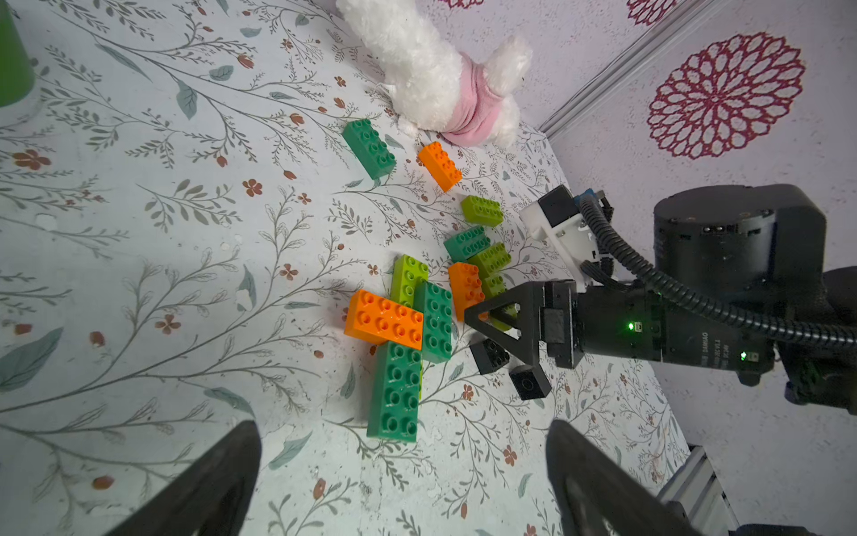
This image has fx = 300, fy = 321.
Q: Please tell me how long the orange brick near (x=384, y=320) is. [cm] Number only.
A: 6.7
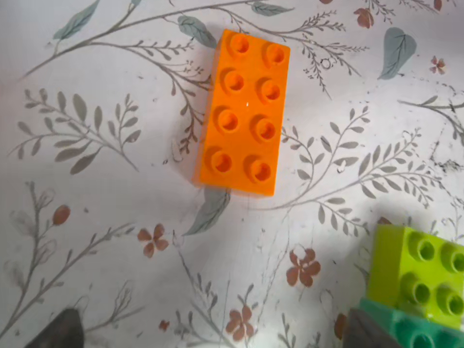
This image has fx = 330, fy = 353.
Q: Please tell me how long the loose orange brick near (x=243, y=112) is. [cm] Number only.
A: 6.3
